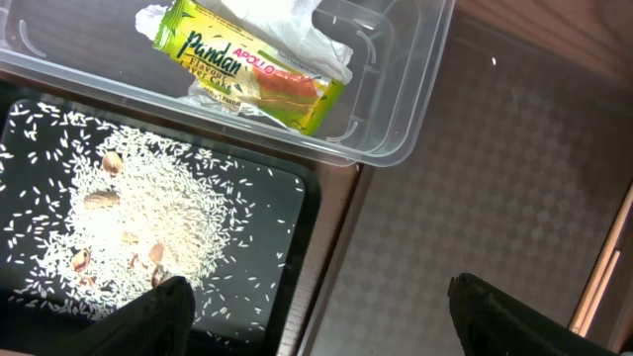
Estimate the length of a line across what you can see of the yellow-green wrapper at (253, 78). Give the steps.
True size ≈ 13.3 cm
Opposite edges: (160, 27), (324, 117)
Size in pixels = √((324 - 160)² + (117 - 27)²) = 187 px
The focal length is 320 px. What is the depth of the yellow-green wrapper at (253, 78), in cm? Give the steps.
Depth = focal length × true size / size in pixels = 320 × 13.3 / 187 = 22.8 cm
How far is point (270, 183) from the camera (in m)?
0.286
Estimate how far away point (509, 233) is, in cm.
31.6
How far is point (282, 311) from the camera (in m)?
0.291
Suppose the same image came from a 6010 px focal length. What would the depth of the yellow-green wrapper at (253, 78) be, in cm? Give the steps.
Depth = focal length × true size / size in pixels = 6010 × 13.3 / 187 = 427.4 cm
